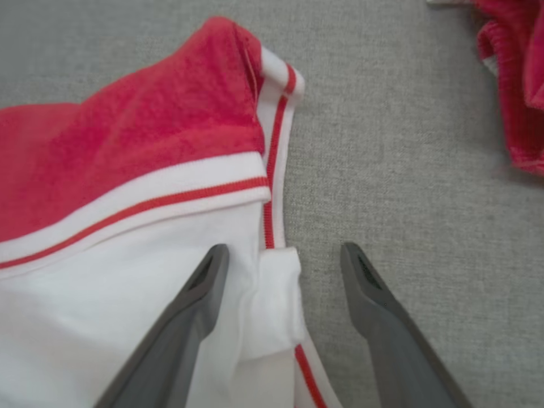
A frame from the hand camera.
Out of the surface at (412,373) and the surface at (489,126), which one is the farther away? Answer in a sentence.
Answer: Of the surface at (412,373) and the surface at (489,126), the one sitting further away is the surface at (489,126).
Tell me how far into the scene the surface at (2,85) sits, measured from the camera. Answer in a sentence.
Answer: The surface at (2,85) lies at roughly 152 millimetres from the camera.
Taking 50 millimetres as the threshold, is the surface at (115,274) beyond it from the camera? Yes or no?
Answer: yes
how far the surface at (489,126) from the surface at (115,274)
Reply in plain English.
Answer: Straight-line distance, the surface at (489,126) to the surface at (115,274): 167 millimetres.
